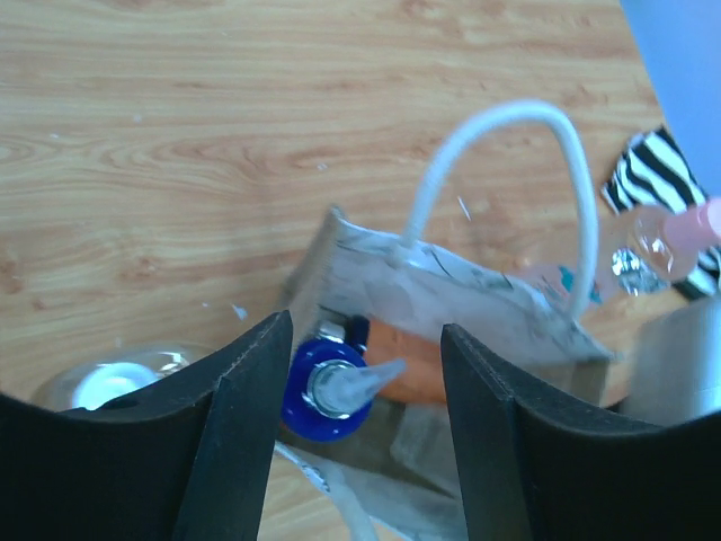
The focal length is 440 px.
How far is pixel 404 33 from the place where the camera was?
503 millimetres

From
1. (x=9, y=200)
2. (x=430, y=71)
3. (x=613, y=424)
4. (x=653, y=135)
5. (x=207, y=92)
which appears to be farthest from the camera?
(x=653, y=135)

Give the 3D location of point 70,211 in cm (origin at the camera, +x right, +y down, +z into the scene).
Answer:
(-23.4, -5.0, 34.3)

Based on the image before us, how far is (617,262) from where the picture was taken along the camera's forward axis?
32.3cm

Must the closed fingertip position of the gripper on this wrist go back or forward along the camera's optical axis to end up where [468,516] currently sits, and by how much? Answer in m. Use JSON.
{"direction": "back", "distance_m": 0.043}

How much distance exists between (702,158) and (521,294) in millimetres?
580

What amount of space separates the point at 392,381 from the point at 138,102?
0.325 m

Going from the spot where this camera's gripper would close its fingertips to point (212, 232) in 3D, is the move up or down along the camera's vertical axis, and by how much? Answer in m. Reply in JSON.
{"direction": "up", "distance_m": 0.054}

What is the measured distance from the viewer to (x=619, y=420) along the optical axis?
0.070 metres

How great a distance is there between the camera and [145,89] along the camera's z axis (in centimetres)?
38.7

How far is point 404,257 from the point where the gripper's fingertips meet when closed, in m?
0.127

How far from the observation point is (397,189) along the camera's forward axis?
446 millimetres

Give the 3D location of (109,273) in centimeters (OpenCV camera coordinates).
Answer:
(-20.1, -0.1, 34.1)

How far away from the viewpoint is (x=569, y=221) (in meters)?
0.511

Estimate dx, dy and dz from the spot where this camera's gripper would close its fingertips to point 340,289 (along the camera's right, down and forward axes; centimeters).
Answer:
(-1.9, -0.8, 17.3)

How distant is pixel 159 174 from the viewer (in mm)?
373

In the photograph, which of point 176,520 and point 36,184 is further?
point 36,184

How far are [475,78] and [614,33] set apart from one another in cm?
28.5

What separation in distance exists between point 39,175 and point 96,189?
1.61 inches

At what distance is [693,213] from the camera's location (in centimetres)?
29.1

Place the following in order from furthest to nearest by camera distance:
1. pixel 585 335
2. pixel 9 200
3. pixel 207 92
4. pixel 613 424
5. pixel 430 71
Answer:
pixel 430 71
pixel 207 92
pixel 9 200
pixel 585 335
pixel 613 424

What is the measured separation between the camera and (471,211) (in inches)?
18.46

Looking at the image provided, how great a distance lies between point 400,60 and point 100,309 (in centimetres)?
39.2

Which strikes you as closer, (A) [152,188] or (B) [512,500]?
(B) [512,500]

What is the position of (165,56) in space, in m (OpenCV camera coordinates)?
(-0.186, -0.200, 0.401)

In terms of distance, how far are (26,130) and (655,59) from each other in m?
0.839
